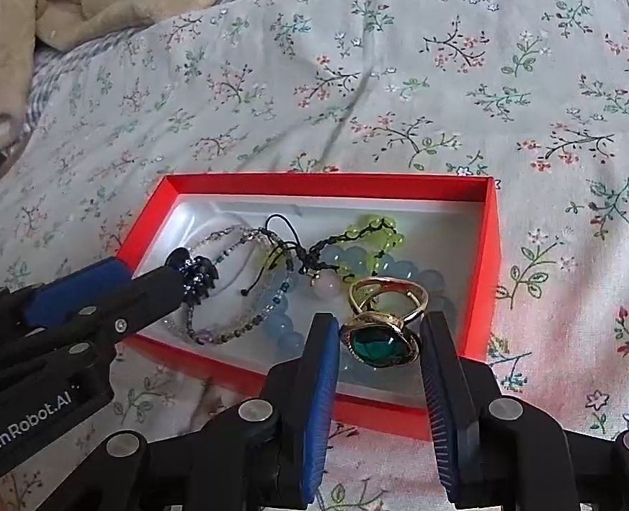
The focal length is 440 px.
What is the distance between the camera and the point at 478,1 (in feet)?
0.999

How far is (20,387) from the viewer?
0.304 feet

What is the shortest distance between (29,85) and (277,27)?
2.097 feet

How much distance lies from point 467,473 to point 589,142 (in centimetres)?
22.1

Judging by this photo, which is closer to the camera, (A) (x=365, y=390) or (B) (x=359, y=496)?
(A) (x=365, y=390)

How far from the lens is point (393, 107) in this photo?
30.0 centimetres

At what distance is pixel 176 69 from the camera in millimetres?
452

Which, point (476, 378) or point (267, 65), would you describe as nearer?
point (476, 378)

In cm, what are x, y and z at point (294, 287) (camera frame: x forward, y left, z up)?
(18.2, 0.8, -1.3)

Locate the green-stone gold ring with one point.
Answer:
[380, 343]

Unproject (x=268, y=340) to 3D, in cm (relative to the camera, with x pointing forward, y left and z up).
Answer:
(17.1, 1.8, -3.3)

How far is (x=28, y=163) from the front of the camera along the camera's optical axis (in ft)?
1.684

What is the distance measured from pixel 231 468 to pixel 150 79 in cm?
50.5

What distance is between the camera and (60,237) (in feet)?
1.131

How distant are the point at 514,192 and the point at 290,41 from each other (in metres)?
0.264

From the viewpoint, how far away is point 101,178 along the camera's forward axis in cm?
37.6

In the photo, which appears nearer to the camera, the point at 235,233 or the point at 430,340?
the point at 430,340

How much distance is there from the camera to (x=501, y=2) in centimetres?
29.6
